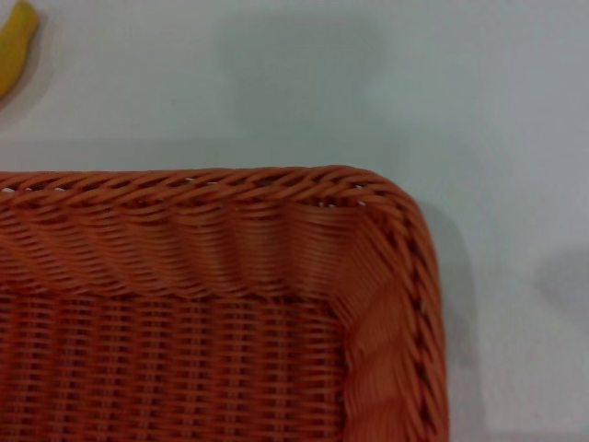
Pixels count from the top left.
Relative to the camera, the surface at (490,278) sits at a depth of 30 centimeters.
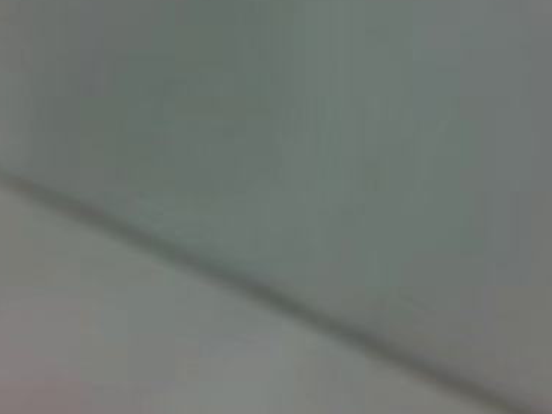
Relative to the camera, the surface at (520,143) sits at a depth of 48 centimeters.
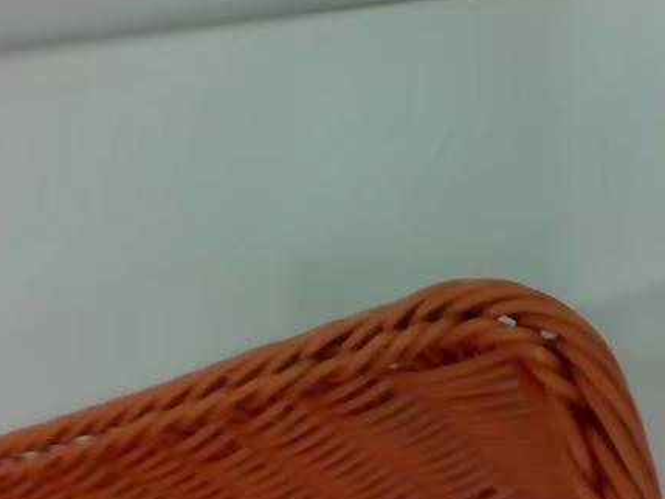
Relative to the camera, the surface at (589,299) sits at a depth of 35 centimeters.
